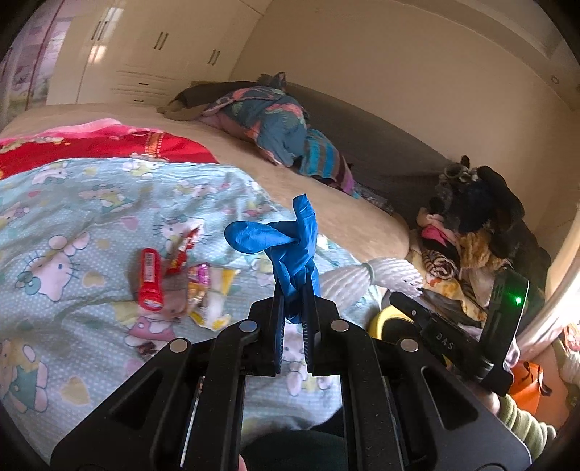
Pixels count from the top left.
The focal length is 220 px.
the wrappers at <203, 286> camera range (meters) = 0.25
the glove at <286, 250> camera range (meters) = 0.11
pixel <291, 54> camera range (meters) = 2.01
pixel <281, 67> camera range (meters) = 2.11
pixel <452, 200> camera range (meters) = 0.95
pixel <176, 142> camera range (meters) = 0.62
